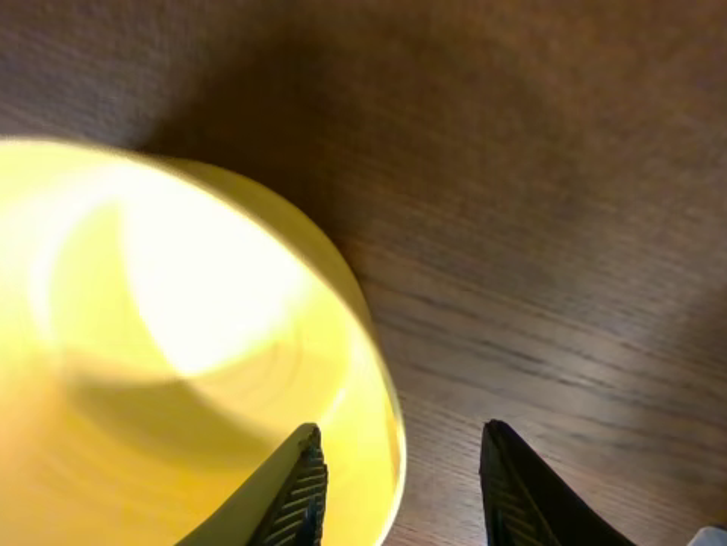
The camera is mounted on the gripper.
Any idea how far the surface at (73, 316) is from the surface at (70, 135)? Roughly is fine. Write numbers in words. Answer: forty-nine millimetres
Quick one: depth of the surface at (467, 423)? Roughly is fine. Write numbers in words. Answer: one hundred forty-six millimetres
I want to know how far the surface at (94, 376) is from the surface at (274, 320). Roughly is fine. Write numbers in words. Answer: fifty-seven millimetres
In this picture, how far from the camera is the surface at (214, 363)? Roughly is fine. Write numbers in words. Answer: one hundred forty-eight millimetres
